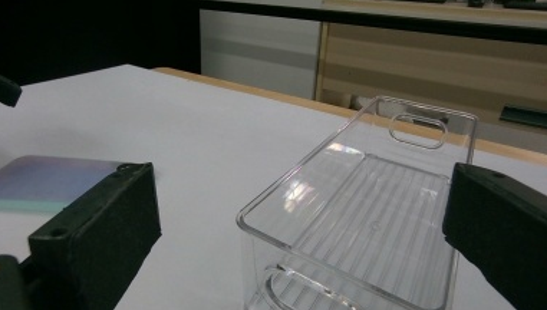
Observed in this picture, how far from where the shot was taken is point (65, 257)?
5.6 centimetres

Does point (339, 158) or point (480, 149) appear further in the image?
point (480, 149)

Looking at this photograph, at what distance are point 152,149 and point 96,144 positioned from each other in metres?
0.07

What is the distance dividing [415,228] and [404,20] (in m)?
0.96

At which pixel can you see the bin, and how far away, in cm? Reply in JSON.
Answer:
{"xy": [359, 220], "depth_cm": 26.7}

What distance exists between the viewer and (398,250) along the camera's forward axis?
0.24 meters

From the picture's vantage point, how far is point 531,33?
2.831 ft

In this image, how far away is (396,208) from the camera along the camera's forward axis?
28.2cm

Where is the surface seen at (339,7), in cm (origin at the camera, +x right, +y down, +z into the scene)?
(29.2, -65.1, 137.3)

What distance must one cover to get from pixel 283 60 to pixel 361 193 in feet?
4.71

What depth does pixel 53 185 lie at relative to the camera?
291 mm

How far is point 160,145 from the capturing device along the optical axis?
371mm

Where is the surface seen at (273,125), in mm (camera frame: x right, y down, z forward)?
(0, -41, 440)

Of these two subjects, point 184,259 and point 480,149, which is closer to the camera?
point 184,259

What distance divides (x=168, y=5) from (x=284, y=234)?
1616 mm

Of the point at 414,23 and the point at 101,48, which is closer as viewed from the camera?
the point at 414,23

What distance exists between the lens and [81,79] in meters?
0.59

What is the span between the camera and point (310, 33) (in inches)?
59.35
